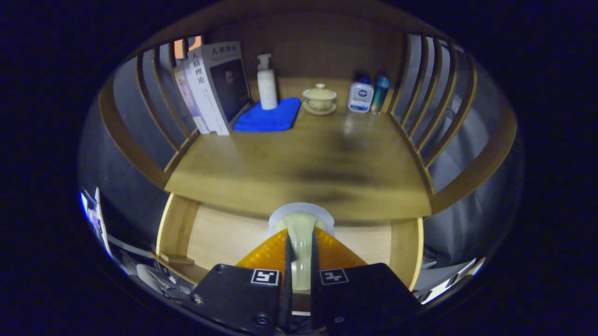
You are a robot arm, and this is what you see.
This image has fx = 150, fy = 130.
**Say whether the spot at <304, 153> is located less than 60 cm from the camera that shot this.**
yes

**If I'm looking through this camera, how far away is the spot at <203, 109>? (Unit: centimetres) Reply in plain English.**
Looks like 26.1 cm.

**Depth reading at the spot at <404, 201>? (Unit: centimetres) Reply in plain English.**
It's roughly 21.8 cm from the lens.

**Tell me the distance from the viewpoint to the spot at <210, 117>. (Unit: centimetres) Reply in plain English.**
28.6 cm.

